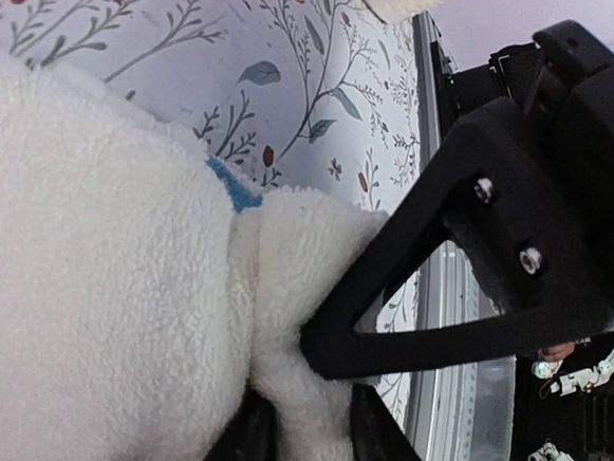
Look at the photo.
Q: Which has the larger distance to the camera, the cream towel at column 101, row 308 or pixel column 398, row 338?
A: Pixel column 398, row 338
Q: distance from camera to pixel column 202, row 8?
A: 110 millimeters
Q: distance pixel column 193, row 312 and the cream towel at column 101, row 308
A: 19 millimeters
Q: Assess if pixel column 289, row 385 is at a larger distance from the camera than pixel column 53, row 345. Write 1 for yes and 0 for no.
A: 1
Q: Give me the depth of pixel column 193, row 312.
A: 70 millimeters
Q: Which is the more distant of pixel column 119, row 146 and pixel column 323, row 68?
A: Pixel column 323, row 68
